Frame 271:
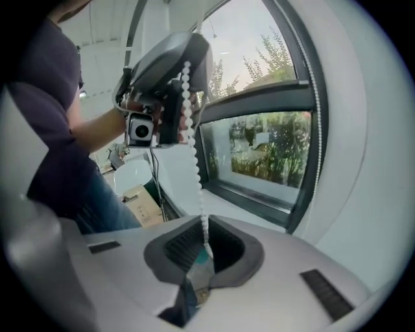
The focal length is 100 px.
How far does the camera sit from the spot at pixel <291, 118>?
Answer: 15.2 in
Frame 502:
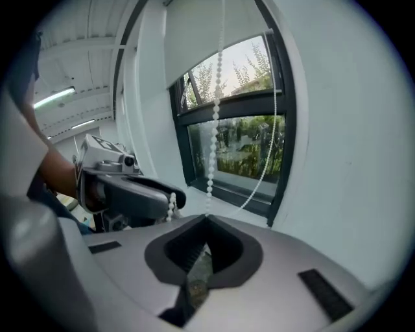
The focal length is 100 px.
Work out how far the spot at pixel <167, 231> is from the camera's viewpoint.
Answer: 2.5 in
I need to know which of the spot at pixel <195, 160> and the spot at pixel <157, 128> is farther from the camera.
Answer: the spot at pixel <195, 160>
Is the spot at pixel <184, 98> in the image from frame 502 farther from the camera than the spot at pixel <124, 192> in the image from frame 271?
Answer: no
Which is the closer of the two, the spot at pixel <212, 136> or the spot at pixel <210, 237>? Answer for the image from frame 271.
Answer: the spot at pixel <210, 237>
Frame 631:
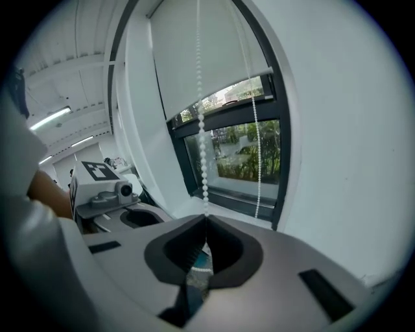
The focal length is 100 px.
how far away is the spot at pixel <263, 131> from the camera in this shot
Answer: 21.1 in
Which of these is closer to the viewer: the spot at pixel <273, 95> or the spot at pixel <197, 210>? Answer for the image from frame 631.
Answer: the spot at pixel <273, 95>
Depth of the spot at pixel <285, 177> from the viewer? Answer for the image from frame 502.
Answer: 13.6 in
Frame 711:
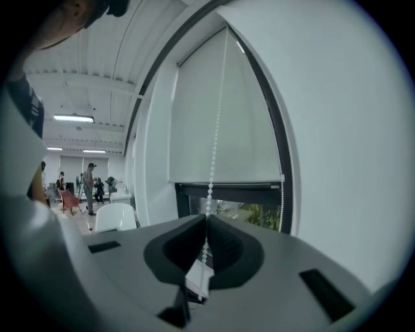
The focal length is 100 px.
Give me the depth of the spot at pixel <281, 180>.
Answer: 11.6 in
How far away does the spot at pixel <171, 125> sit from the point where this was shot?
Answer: 31.1 in
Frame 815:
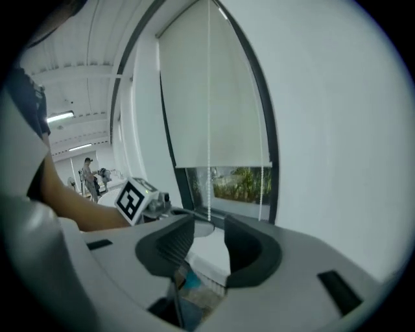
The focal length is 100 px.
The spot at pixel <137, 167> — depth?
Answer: 47.6 in
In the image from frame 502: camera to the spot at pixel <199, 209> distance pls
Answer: 26.5 in
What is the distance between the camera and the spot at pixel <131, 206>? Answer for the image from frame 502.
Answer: 3.1 in
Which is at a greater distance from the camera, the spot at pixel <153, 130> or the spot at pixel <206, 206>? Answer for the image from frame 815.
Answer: the spot at pixel <206, 206>
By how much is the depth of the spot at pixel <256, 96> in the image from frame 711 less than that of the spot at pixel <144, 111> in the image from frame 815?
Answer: 9.8 in
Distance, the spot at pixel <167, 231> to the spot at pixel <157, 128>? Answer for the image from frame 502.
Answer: 28.8 in
